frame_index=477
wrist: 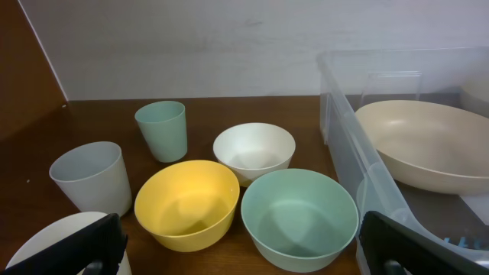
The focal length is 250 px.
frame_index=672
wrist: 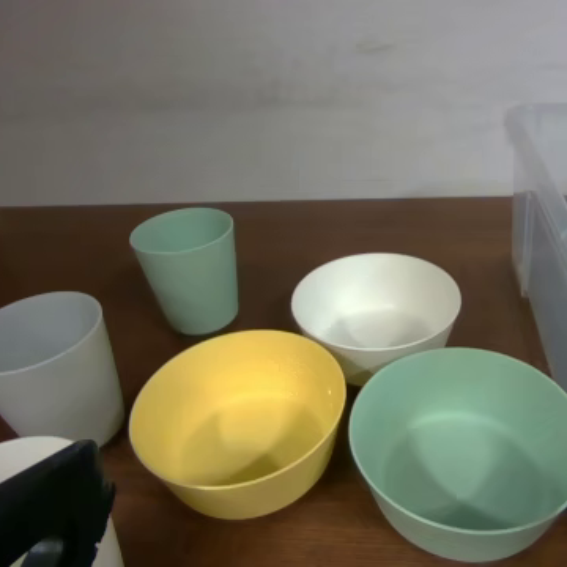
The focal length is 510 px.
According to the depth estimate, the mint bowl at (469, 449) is 30.1 centimeters from the camera.
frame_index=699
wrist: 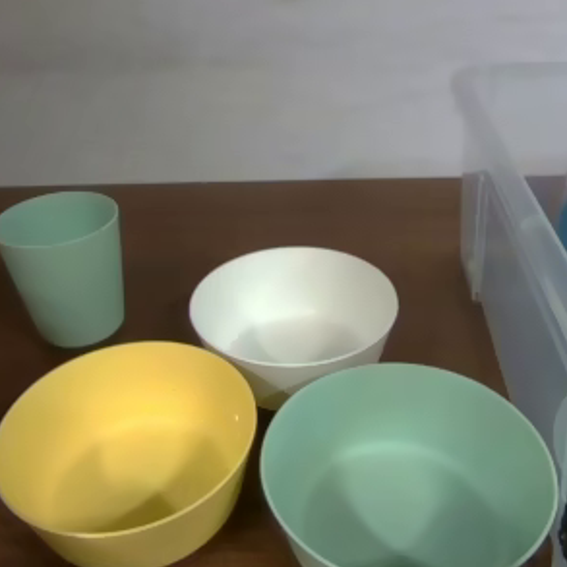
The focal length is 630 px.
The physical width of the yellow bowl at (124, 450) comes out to 10.6 centimeters.
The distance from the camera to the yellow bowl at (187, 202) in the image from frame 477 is 31.1 centimeters.
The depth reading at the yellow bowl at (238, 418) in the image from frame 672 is 31.1 centimeters.
